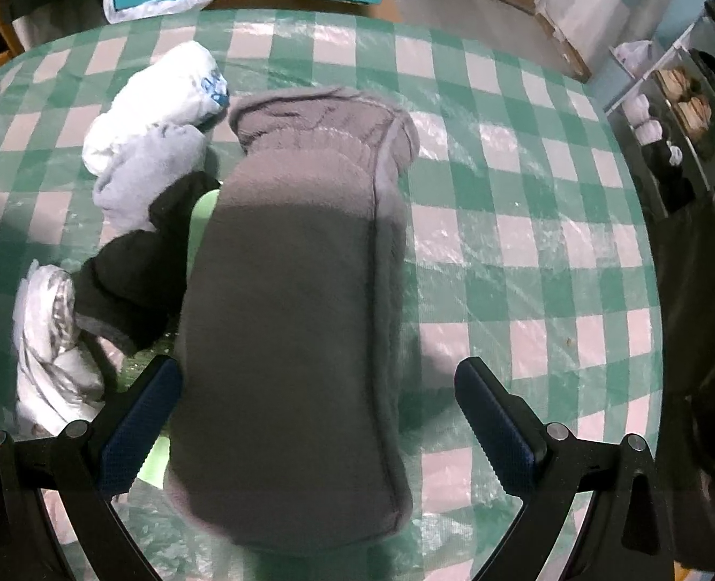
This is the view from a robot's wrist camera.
What's the z-distance of the surface at column 556, row 427 from the camera? Tell me briefly.
About 7.0 cm.
What distance separates the surface at column 344, row 31 from the camera? Answer in a sentence.
The surface at column 344, row 31 sits about 18.4 cm away.
At what distance from the camera does the surface at column 257, row 220 appear? Tell me briefly.
11.1 cm.
Say the depth of the surface at column 446, row 94. Tell me briefly.
Approximately 20.1 cm.
